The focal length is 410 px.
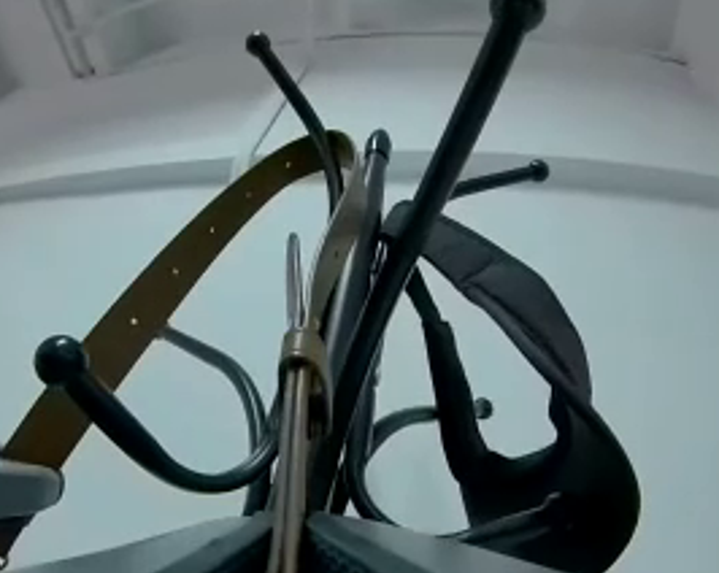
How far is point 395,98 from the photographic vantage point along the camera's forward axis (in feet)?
3.649

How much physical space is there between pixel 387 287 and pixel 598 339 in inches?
21.24

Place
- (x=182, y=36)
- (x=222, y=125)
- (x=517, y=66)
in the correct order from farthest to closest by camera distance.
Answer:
(x=182, y=36), (x=517, y=66), (x=222, y=125)

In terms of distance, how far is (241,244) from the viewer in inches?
31.09

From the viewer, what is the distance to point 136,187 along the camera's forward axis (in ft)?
3.262

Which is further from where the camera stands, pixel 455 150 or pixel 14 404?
pixel 14 404

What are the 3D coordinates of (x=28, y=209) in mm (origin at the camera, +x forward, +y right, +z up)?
(1029, -1034, 263)

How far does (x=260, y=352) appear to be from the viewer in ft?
1.963

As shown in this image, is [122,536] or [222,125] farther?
[222,125]

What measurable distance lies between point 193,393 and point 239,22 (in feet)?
6.135

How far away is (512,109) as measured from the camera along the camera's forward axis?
101.4 cm

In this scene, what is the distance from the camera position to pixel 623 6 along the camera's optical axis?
1.313 metres

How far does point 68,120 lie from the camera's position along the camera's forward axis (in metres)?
1.457

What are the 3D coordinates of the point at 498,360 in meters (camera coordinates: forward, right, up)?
(0.554, 0.193, -0.100)

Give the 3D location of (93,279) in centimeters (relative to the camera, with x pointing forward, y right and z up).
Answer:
(75.1, -56.1, 2.0)

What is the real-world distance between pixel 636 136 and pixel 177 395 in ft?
3.753

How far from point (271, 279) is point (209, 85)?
112.0 cm

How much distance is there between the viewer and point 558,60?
4.206 feet

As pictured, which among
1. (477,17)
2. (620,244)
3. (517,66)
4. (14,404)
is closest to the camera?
(14,404)

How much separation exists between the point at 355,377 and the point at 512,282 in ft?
0.404

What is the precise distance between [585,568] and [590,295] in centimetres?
57.5

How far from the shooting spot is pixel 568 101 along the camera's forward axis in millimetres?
1047
